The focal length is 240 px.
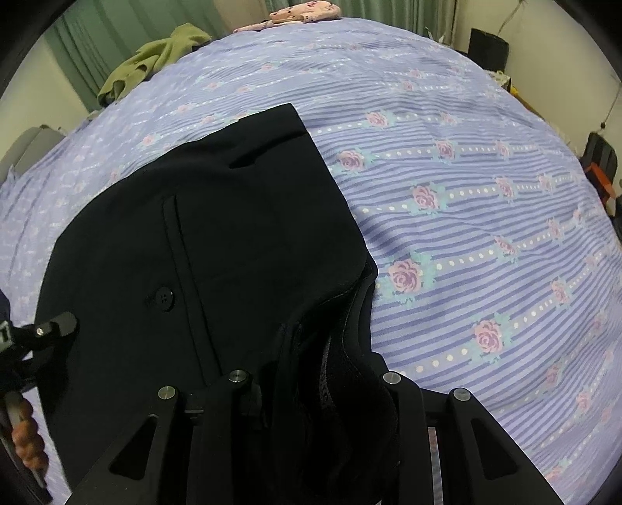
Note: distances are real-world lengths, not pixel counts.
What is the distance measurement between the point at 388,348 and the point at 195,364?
0.109 metres

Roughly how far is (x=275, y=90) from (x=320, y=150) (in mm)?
135

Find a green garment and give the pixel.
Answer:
(155, 58)

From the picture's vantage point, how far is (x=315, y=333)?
11.7 cm

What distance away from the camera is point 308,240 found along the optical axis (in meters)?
0.140

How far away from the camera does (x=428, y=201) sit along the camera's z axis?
141 millimetres

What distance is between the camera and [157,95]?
31.2 centimetres

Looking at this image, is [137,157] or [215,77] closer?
[137,157]

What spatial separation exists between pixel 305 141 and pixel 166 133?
193 mm

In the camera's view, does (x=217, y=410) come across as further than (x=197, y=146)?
No

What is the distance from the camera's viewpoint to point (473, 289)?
0.375ft

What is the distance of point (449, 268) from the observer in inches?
4.77

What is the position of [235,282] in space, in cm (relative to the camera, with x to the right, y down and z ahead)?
(-4.6, 0.9, 13.5)

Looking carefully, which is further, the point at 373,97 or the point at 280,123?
the point at 373,97

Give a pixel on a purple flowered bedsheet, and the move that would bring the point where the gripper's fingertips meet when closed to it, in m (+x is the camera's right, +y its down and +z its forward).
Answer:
[485, 175], offset (0.138, -0.112, 0.019)

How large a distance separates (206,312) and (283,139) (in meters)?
0.135

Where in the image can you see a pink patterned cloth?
[303,12]

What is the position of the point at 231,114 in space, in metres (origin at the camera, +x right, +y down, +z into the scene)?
(-0.088, -0.163, 0.208)

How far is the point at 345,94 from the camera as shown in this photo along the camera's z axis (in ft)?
0.666

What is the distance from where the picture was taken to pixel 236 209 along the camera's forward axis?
5.87 inches
